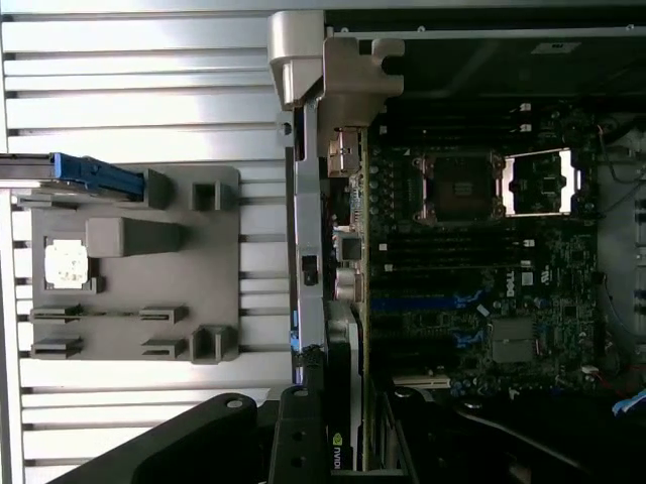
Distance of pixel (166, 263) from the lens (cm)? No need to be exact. Somewhere near 42 cm.
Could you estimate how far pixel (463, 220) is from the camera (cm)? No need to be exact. It's roughly 41 cm from the lens.
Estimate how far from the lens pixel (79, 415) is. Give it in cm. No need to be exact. Approximately 43 cm.
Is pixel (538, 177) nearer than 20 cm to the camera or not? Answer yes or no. No.
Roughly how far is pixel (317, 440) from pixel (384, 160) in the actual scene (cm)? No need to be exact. Looks like 35 cm.
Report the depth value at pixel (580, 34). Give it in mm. The camera is 260 mm from pixel (580, 34).
